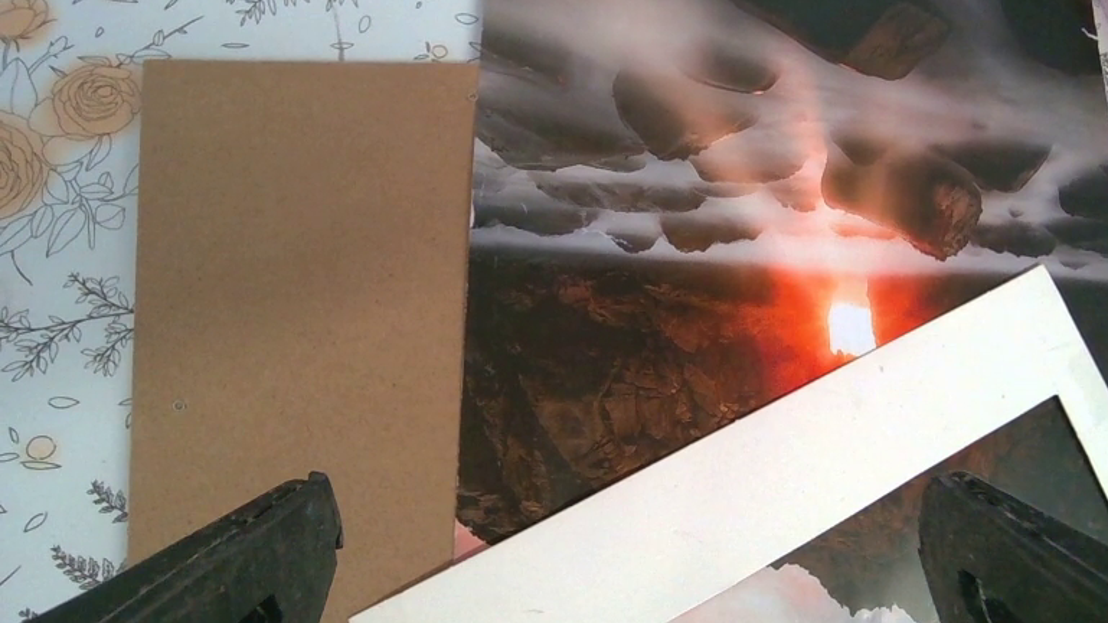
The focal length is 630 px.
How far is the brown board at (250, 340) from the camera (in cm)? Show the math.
Physical size ~ 10.3 cm
Endpoints: (136, 335), (461, 350)
Apparent size = sqrt((461 - 136)**2 + (350 - 335)**2) = 325 px
Depth = focal length * physical size / apparent size = 630 * 10.3 / 325 = 20.0 cm
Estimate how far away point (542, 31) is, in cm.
24.6
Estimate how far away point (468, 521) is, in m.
0.21
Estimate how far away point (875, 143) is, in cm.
26.7
